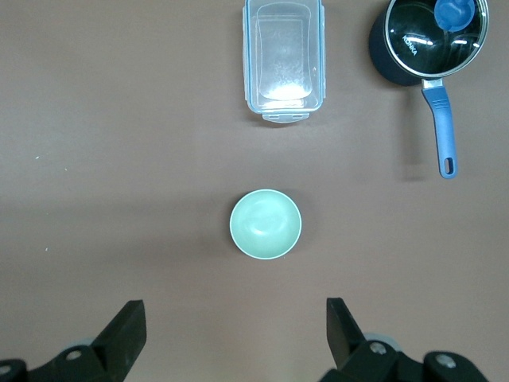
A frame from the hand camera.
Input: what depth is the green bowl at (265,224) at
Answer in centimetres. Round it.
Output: approximately 63 cm
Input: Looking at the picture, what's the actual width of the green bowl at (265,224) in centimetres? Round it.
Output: approximately 14 cm
